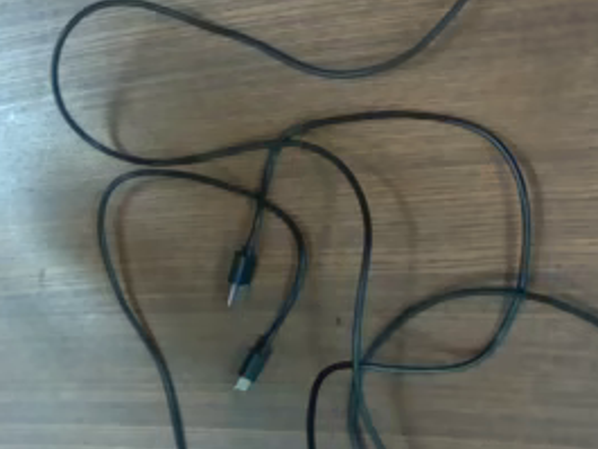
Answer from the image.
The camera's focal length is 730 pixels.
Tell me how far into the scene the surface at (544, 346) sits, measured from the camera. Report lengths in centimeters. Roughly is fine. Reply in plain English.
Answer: The distance from the camera to the surface at (544, 346) is 36 centimeters.
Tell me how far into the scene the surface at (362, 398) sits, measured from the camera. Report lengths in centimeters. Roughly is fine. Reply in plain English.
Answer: The distance from the camera to the surface at (362, 398) is 38 centimeters.
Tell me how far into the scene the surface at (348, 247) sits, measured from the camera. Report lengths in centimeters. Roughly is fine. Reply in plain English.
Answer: The distance from the camera to the surface at (348, 247) is 38 centimeters.
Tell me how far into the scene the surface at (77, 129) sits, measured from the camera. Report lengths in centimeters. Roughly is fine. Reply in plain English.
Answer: The distance from the camera to the surface at (77, 129) is 40 centimeters.
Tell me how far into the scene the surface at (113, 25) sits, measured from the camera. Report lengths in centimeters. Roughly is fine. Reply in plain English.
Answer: The distance from the camera to the surface at (113, 25) is 39 centimeters.
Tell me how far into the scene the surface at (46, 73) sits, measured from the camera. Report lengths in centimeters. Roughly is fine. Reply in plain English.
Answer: The distance from the camera to the surface at (46, 73) is 40 centimeters.
